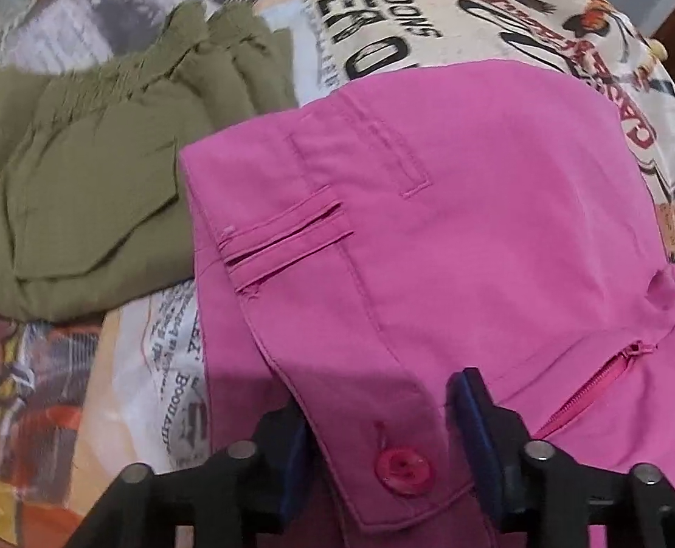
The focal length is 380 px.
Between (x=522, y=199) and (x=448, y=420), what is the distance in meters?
0.10

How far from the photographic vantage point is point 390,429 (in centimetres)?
10.0

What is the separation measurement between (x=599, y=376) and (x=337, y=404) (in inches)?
3.57

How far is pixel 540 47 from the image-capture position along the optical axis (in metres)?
0.20

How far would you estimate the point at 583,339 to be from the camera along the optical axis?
4.51 inches

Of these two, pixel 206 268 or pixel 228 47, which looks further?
pixel 228 47

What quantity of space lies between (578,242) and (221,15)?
0.26 m

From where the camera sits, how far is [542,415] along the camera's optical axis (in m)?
0.10

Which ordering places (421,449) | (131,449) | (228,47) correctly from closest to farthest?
1. (421,449)
2. (131,449)
3. (228,47)

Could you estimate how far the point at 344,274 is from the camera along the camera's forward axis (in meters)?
0.13

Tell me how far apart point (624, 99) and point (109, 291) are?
0.41 meters

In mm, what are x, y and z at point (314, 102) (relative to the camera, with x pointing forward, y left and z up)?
(150, 12, 73)

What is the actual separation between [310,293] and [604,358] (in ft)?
0.35

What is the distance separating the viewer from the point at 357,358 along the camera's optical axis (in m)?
0.12

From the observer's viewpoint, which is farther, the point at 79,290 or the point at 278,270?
the point at 79,290

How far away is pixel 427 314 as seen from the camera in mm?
125

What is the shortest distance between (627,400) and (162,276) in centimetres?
19.8

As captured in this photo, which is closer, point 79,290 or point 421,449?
point 421,449

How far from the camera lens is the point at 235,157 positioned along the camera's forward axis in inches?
5.45

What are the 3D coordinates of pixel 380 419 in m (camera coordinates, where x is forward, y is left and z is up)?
(0.102, -0.012, -0.042)

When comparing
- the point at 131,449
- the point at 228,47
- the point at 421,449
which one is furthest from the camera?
the point at 228,47

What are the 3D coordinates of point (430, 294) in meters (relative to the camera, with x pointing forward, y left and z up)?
(0.128, -0.033, -0.007)

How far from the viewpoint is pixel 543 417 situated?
0.314 feet
